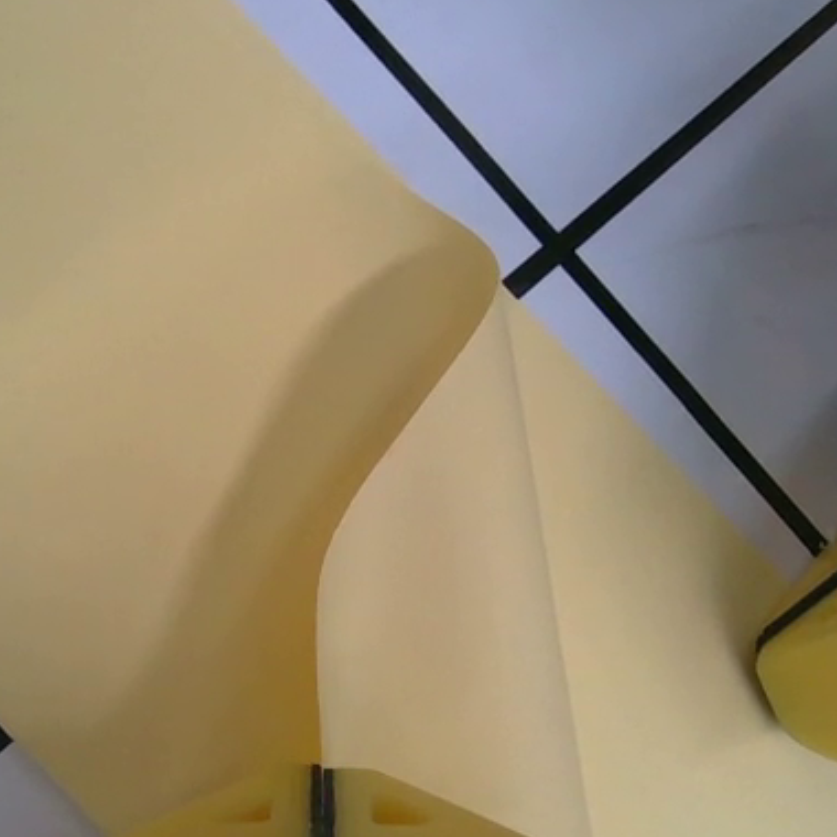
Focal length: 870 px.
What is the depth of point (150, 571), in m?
0.11
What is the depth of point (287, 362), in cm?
12.3
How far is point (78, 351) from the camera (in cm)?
11.6
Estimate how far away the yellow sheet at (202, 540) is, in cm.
12.5
